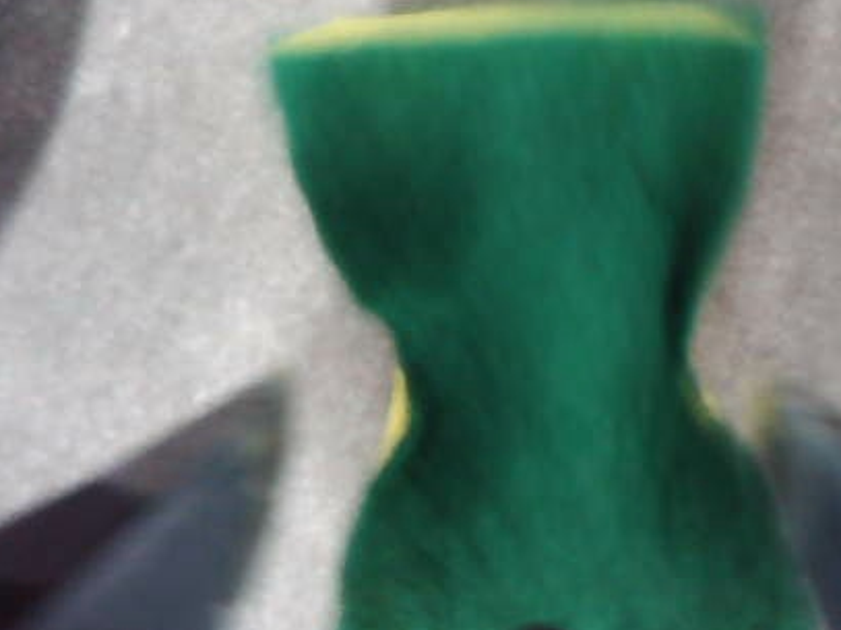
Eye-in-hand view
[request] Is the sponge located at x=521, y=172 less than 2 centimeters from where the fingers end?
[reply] No.
